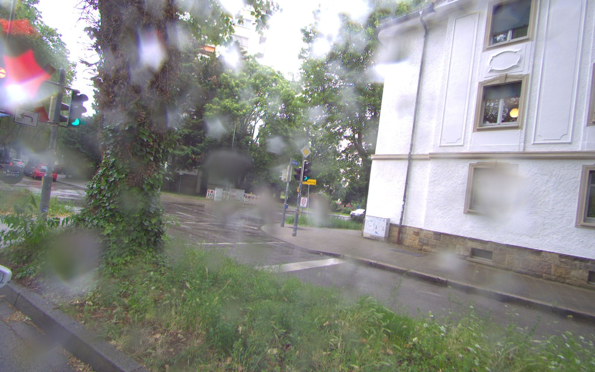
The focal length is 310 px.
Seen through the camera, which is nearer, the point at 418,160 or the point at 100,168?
the point at 418,160

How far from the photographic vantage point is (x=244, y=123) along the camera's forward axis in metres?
48.3

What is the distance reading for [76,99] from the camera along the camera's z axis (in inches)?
276

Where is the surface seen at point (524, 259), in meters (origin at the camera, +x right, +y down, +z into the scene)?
(7.32, 2.03, 9.93)

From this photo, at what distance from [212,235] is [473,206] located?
951 cm

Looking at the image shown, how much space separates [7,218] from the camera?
7.51 metres

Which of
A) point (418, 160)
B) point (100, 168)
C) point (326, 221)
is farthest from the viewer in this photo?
point (100, 168)

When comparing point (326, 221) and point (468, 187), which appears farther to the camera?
point (326, 221)

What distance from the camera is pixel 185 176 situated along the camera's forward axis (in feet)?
157

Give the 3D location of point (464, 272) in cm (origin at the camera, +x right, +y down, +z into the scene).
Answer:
(487, 222, 898)

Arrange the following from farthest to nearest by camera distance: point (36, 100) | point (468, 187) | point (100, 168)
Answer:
point (100, 168), point (468, 187), point (36, 100)

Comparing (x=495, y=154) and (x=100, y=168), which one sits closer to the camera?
(x=495, y=154)

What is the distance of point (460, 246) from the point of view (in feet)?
37.4

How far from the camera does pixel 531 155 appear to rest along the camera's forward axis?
397 inches

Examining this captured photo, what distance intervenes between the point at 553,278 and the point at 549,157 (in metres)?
3.61

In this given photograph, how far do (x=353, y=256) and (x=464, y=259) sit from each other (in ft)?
15.6

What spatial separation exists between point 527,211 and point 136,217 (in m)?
11.4

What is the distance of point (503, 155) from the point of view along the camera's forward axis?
420 inches

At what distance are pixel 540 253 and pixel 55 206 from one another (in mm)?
15031

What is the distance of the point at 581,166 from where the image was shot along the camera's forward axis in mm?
9228

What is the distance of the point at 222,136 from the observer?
33.2 metres

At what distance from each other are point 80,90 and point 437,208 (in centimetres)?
1207

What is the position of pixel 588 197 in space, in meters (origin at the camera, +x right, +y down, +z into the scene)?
(8.63, 0.10, 9.12)
